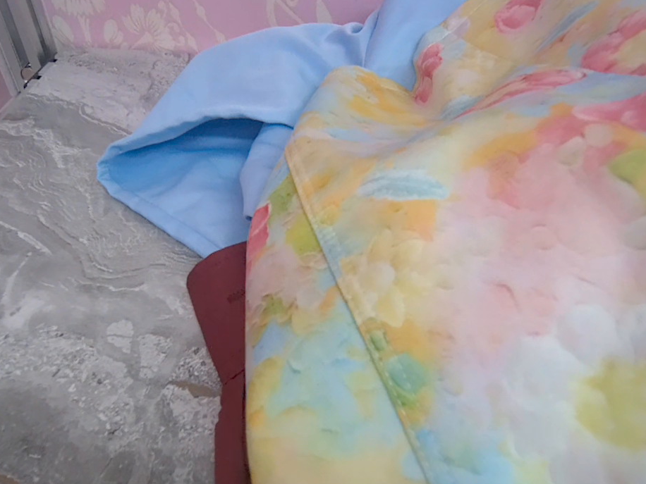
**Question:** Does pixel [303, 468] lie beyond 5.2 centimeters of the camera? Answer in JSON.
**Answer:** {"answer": true}

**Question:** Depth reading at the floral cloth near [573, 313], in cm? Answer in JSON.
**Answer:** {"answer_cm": 12.1}

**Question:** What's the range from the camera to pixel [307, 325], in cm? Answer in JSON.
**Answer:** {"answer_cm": 13.0}

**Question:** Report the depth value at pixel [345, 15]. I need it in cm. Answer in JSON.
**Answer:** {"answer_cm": 40.5}

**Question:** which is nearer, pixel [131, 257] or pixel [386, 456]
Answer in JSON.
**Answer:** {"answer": "pixel [386, 456]"}

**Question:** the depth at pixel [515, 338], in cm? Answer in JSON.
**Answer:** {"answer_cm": 12.0}

